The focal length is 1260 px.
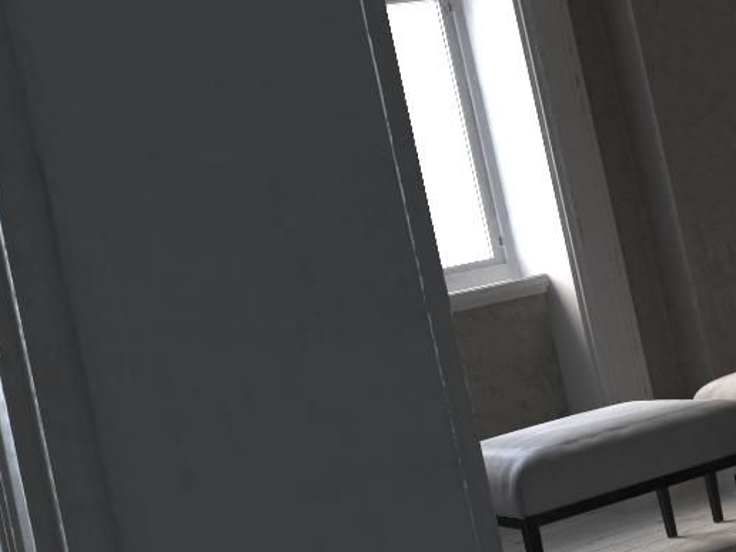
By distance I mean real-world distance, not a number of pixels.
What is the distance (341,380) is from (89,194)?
0.48 ft

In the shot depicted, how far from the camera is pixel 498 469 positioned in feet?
10.8

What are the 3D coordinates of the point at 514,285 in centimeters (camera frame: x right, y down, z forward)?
(54, 4, 467)

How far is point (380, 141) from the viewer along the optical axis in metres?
0.62

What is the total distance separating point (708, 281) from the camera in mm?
4570

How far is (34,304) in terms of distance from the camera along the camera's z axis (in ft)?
1.86

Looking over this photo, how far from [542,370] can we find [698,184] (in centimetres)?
89

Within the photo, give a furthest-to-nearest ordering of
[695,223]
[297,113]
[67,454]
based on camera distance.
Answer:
[695,223] → [297,113] → [67,454]

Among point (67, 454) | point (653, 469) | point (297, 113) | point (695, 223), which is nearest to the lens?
point (67, 454)

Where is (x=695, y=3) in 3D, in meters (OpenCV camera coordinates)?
(1.22, -1.01, 4.68)

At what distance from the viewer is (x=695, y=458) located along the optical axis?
3385 millimetres

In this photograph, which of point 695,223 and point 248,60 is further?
point 695,223

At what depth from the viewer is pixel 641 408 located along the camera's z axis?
11.7ft

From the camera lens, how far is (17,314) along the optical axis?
0.57 metres

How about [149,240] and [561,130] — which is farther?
[561,130]

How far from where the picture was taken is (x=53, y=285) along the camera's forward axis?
571 mm

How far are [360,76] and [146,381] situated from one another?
183 millimetres

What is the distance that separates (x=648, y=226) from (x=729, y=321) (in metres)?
0.46

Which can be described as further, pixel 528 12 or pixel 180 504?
pixel 528 12

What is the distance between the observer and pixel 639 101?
4.63 metres

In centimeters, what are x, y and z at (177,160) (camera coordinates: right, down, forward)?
(-9, -5, 58)

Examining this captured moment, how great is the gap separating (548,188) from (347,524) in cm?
411

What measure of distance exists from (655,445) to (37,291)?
2.96 metres
